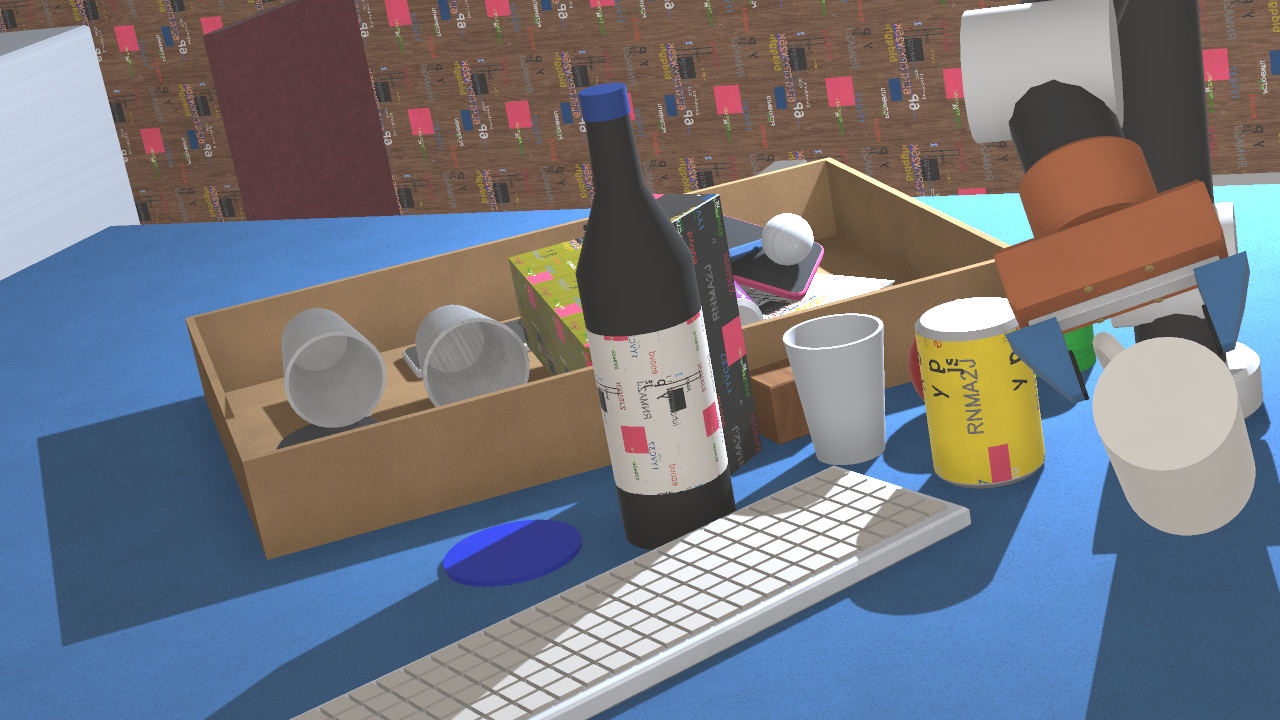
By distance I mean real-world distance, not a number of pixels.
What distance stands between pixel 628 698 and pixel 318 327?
51.2 cm

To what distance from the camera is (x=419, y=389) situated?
5.945 feet

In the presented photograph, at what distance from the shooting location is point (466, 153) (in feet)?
18.517

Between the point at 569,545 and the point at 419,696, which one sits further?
the point at 569,545

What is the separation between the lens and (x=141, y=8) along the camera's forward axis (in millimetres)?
5893

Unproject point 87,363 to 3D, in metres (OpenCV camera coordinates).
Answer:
(-0.522, 0.003, 2.061)

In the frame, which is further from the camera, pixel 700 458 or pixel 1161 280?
pixel 700 458

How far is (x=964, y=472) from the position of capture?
143.0 centimetres

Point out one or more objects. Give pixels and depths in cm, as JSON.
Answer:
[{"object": "cup", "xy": [330, 369], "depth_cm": 171.7}, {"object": "bottle", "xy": [647, 342], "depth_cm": 137.9}]

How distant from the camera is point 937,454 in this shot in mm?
1446

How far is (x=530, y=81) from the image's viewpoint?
18.008ft

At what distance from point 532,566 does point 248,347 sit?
55.1cm

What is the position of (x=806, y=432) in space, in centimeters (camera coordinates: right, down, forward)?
(12.0, 5.2, 157.3)

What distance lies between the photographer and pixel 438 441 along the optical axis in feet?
5.063

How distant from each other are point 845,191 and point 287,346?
1.867 feet

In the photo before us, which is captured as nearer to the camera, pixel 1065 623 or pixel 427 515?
pixel 1065 623

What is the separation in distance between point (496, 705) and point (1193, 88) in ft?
2.041

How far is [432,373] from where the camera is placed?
176.3 cm
